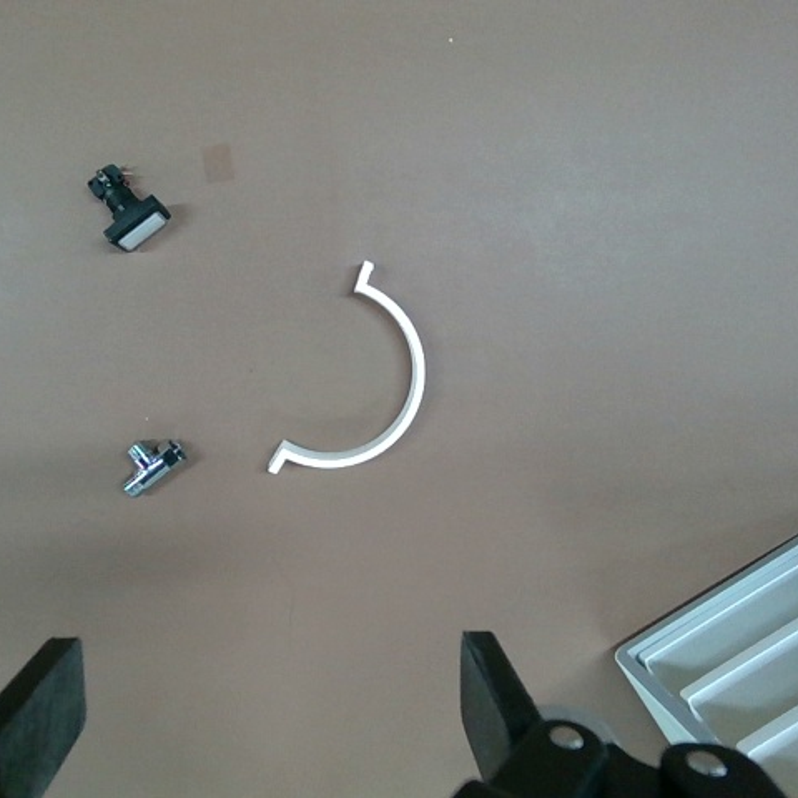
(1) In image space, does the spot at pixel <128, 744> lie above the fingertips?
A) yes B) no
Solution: B
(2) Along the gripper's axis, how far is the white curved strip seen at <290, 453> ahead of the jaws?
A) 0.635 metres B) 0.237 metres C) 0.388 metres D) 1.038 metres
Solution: C
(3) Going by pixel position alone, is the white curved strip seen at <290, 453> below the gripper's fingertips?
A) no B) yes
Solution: A
